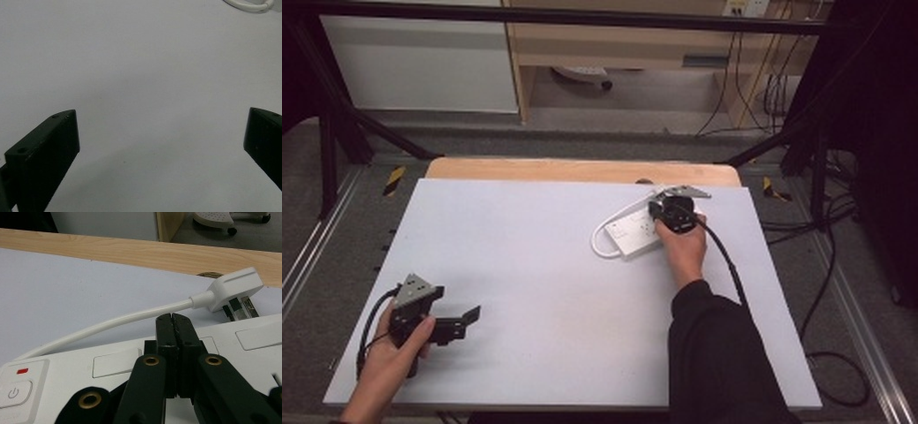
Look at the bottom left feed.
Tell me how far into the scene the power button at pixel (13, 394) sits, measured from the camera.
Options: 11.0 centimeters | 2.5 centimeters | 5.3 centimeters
11.0 centimeters
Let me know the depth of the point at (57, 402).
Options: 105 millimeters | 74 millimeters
105 millimeters
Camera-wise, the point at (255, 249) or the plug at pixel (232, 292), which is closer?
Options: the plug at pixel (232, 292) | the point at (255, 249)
the plug at pixel (232, 292)
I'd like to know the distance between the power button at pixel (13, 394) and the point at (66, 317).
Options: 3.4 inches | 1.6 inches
3.4 inches
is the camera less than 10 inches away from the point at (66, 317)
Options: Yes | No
Yes
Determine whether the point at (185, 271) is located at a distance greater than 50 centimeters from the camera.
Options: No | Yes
No
